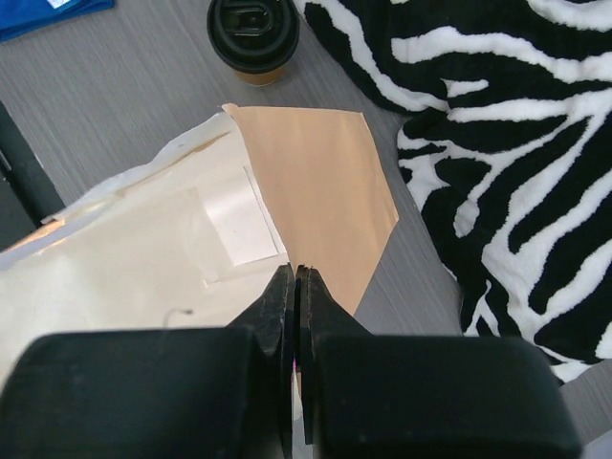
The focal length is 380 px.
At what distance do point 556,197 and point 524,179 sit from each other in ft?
0.101

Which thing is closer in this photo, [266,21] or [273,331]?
[273,331]

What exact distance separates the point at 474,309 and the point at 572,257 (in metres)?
0.156

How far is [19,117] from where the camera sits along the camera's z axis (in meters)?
0.429

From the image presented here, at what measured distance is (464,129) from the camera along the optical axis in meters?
0.354

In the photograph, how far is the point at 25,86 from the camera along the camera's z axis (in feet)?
1.403

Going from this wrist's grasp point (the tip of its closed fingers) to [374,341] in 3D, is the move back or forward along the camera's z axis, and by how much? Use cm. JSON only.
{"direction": "back", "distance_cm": 11.5}

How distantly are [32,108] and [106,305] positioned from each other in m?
0.309

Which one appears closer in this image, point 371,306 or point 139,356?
point 139,356

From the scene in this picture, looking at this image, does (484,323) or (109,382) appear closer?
(109,382)

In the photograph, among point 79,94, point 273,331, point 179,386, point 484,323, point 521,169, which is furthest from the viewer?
point 484,323

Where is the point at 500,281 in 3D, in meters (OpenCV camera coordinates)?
(0.221, 0.060, 0.425)

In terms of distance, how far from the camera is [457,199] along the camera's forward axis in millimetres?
423

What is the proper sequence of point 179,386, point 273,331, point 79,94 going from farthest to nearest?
1. point 79,94
2. point 273,331
3. point 179,386

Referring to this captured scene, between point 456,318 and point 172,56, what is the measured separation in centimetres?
48.2

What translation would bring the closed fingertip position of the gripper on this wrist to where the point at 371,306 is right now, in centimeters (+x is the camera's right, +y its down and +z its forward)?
(8.5, 8.1, 33.0)

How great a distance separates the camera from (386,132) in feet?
1.532

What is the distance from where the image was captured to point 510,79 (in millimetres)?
318

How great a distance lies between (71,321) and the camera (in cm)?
26.9

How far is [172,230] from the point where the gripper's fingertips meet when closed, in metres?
0.143

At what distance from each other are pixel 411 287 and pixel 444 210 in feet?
0.347

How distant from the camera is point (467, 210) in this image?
40.8 cm

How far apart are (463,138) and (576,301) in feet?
0.651

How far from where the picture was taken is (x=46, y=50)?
0.427 meters

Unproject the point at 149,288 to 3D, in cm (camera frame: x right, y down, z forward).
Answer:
(-11.2, 4.2, 26.4)

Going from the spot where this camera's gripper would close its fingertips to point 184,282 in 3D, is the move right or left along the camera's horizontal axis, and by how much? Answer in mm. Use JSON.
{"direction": "left", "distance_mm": 84}

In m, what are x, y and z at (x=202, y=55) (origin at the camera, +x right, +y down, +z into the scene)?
(-0.125, -0.206, 0.442)
